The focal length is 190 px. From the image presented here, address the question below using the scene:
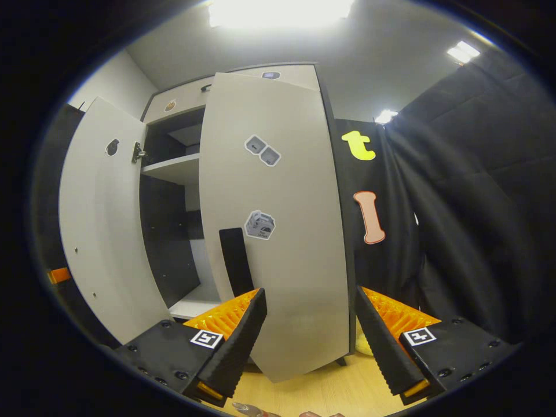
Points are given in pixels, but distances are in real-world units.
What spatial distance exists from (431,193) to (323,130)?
0.85 metres

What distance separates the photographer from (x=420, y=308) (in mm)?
709

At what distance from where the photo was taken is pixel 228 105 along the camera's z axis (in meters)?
0.34

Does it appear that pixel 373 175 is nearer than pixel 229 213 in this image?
No

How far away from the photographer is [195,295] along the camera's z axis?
1.673 ft

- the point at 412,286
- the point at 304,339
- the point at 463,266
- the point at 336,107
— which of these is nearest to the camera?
the point at 304,339

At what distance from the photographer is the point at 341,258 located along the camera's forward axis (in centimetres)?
33.0

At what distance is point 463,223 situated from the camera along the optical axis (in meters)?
0.54

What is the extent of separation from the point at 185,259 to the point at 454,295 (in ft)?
4.08

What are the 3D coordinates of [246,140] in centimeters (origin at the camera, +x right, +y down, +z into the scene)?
(-6.5, -14.9, 33.5)

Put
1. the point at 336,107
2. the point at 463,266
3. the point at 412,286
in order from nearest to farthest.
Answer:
the point at 463,266 < the point at 412,286 < the point at 336,107

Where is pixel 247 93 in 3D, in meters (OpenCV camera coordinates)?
(-0.085, -0.300, 0.349)

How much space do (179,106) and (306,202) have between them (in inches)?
17.40

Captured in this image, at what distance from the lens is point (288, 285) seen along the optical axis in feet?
1.05

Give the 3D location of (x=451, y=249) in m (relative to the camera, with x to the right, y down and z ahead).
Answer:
(0.847, 0.231, 0.592)

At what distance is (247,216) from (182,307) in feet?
1.31

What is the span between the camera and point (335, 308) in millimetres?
324

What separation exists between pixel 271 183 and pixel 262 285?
215 millimetres

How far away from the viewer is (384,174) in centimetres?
99.9

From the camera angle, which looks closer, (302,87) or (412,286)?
(302,87)

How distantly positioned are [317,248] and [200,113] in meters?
0.47

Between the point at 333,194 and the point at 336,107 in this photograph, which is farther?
the point at 336,107

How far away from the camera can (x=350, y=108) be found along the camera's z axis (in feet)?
4.06
